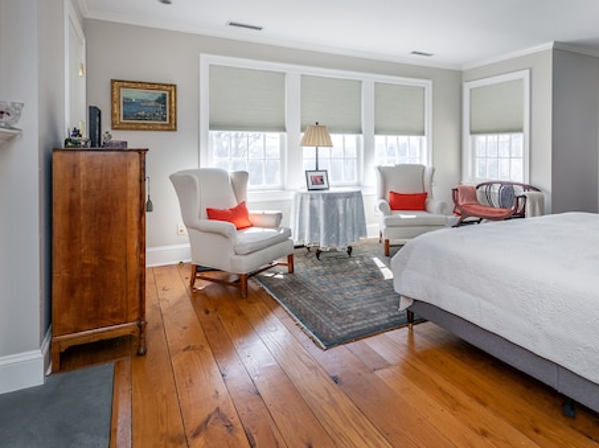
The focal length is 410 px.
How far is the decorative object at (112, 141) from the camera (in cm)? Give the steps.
Opposite edges: (101, 142), (127, 142)
True span: about 17.9 cm
Span in the image = 127 - 101 = 26 px
Distance = focal length * true span / span in the image = 410 * 17.9 / 26 = 282.3 cm
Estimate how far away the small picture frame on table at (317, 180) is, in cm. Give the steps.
Opposite edges: (305, 180), (329, 180)
True span: about 28.0 cm
Span in the image = 329 - 305 = 24 px
Distance = focal length * true span / span in the image = 410 * 28.0 / 24 = 478.3 cm
